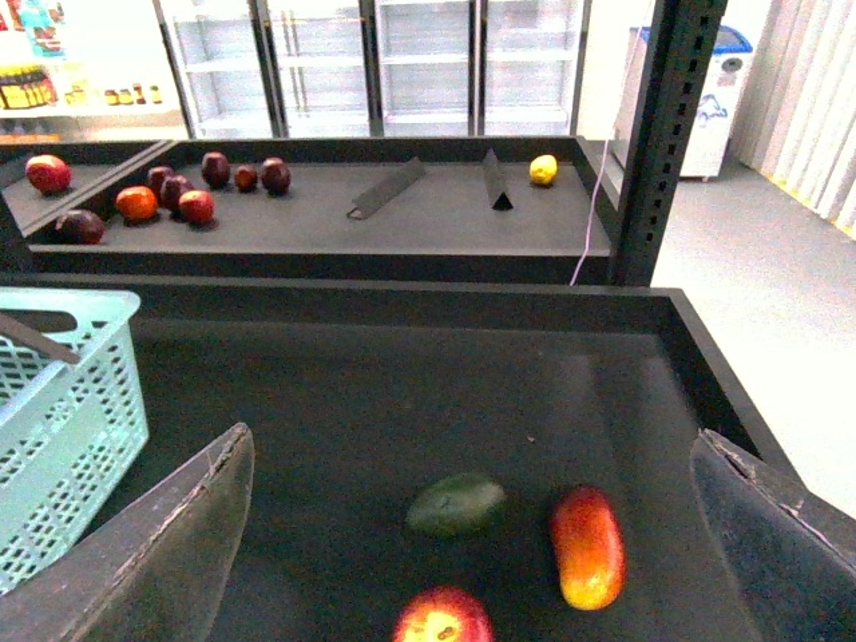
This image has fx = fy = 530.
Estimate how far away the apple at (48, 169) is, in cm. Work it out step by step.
True size ≈ 10.2 cm
Opposite edges: (48, 155), (48, 194)
Apparent size = 194 - 155 = 39 px
Depth = focal length × true size / apparent size = 530 × 10.2 / 39 = 138.6 cm
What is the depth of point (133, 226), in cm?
119.2
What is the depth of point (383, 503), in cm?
55.2
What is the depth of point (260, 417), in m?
0.662
